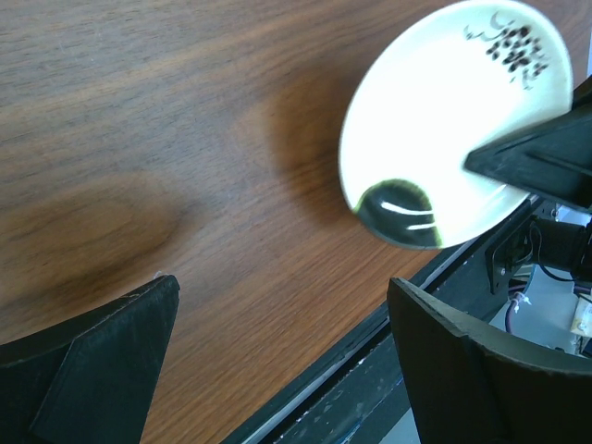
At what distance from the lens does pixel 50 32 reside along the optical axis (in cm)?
14.6

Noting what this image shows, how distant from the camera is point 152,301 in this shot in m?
0.120

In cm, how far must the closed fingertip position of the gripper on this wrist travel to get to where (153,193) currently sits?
8.7

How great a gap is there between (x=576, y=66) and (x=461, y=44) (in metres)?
0.462

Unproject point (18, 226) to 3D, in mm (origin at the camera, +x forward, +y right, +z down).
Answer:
(152, -121, 0)

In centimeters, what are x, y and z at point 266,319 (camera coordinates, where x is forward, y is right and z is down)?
(24.9, -2.4, 6.5)

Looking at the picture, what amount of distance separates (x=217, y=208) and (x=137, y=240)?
0.153ft

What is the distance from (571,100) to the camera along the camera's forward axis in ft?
0.726

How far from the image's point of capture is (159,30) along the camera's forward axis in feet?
0.559

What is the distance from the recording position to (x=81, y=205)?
165 millimetres

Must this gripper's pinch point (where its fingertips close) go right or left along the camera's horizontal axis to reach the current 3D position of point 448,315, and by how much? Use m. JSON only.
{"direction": "right", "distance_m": 0.050}

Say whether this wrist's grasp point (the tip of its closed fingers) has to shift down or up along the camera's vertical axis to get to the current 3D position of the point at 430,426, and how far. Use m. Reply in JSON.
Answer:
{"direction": "down", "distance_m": 0.034}

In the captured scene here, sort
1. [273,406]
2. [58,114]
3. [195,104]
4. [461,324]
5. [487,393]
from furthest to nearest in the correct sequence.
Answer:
1. [273,406]
2. [195,104]
3. [58,114]
4. [461,324]
5. [487,393]

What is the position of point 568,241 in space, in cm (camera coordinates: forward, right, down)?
(43.6, 32.6, 2.1)

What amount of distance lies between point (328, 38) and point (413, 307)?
0.189 meters

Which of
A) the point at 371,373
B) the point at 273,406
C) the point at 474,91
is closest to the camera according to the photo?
the point at 474,91

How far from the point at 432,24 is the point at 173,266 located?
7.47 inches

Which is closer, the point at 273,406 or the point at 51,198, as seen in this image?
the point at 51,198

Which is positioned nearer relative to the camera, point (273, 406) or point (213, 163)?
point (213, 163)

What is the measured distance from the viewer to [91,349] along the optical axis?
8.4 cm

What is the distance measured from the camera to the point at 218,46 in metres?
0.190

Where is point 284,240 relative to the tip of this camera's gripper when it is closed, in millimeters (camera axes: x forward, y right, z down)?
(96, -4, -14)

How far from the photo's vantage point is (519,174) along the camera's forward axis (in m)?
0.235

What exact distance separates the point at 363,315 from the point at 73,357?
0.268 meters

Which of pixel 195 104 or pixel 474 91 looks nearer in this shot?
pixel 195 104

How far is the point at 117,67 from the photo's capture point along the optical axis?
0.533ft

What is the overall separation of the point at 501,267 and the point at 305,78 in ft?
1.231
